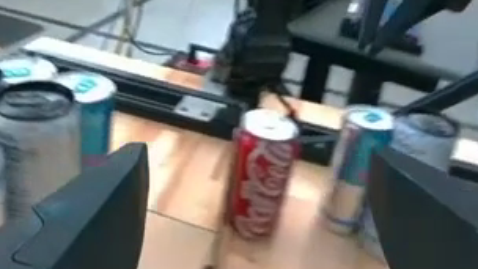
If this image had been mistakenly mirrored left-to-right, on which side of the red can at pixel column 264, row 158 would the blue can at pixel column 367, row 129 appear, right or left?
Left.
Counting items across the picture from one side, which side, left or right, should you count from for the blue can at pixel column 367, row 129 to be counted after the red can at pixel column 264, row 158?
Left.
